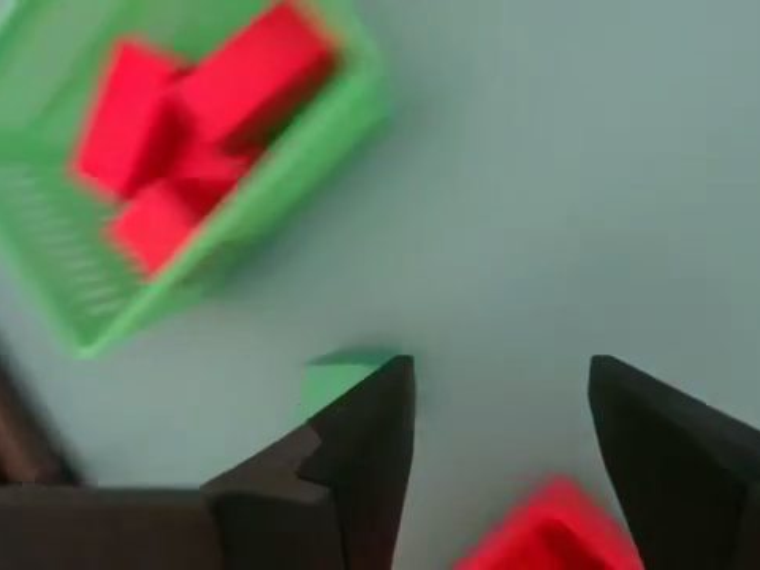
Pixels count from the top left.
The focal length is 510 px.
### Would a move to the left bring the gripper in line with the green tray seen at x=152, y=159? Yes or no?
yes

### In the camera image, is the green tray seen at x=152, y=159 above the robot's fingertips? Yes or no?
Yes.

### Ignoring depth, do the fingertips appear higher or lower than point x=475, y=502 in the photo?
Higher.

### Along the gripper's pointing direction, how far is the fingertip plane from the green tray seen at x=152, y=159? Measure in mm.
Roughly 105 mm.

